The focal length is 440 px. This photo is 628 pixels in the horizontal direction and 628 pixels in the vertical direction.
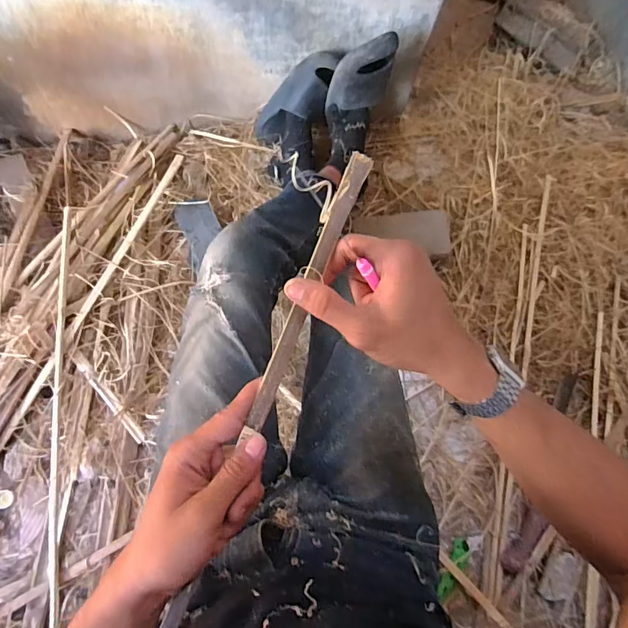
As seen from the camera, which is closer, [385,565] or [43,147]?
[385,565]

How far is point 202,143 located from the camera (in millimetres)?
1062

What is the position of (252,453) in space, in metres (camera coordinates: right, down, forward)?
(-0.045, 0.100, 0.321)

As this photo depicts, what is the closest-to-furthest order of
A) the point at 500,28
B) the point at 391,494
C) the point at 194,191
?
the point at 391,494
the point at 194,191
the point at 500,28

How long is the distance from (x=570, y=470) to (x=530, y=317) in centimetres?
69.5

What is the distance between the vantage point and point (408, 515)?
528 mm

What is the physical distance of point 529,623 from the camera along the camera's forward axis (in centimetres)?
81.3

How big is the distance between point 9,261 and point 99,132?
0.410 meters

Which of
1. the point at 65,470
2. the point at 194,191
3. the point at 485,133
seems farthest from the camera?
the point at 485,133

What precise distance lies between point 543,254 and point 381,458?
2.357 ft

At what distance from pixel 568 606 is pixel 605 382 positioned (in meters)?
0.429

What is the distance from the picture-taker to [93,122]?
107.3cm

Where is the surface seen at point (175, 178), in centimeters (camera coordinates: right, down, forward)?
(-32.4, -31.6, 101.2)

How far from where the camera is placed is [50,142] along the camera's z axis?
1.089 metres

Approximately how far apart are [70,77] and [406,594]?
3.702 feet

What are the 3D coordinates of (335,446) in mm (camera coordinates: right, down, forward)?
(27, 173, 584)

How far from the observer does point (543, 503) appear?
36.5 centimetres

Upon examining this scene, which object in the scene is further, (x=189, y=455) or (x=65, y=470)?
(x=65, y=470)

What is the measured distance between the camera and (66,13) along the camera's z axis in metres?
0.804

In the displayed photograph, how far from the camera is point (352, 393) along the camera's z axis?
2.044 ft

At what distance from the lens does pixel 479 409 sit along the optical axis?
33.4cm

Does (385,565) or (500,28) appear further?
(500,28)

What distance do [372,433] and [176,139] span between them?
0.874 meters
